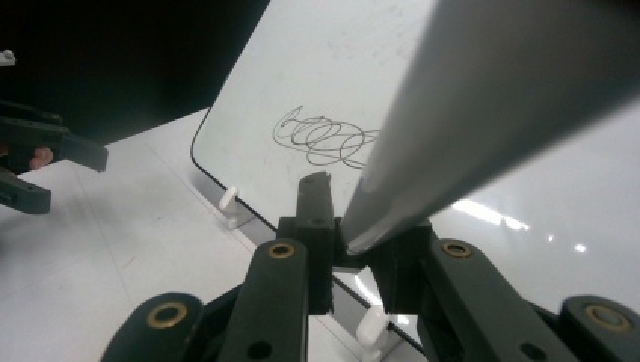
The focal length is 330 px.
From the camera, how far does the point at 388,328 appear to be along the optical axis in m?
0.173

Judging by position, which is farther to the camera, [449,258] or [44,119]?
[44,119]

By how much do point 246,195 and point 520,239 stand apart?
0.202 m

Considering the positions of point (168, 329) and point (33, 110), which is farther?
point (33, 110)

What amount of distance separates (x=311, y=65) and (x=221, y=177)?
13.2 centimetres

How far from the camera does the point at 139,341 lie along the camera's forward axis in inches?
2.00

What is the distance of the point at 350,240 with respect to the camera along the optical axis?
0.087m

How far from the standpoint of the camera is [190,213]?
0.328 metres

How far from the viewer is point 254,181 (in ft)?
0.915

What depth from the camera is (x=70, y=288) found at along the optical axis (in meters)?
0.265

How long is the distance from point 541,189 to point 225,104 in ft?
0.970

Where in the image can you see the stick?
[470, 113]

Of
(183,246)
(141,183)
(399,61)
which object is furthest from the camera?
(141,183)

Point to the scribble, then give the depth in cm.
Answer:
[328, 139], 24.4 cm

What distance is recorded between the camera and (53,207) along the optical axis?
0.366m

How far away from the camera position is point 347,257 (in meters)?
0.093

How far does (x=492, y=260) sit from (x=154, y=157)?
421 millimetres

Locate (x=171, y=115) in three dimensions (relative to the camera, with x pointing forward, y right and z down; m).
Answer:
(0.589, -0.267, -0.118)

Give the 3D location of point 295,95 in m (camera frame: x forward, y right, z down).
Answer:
(0.284, -0.021, -0.073)
